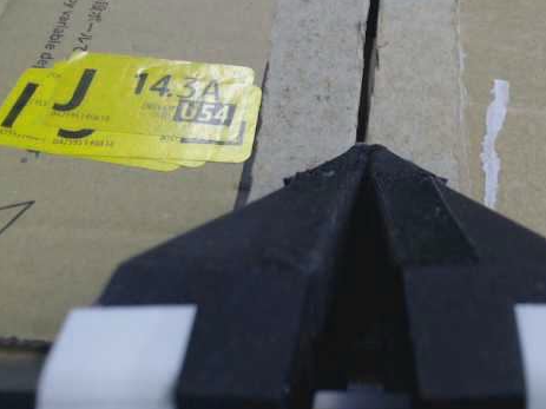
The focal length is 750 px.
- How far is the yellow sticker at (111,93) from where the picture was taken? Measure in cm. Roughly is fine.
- It's roughly 16 cm from the lens.
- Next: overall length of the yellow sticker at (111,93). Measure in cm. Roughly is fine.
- My estimate is 4 cm.
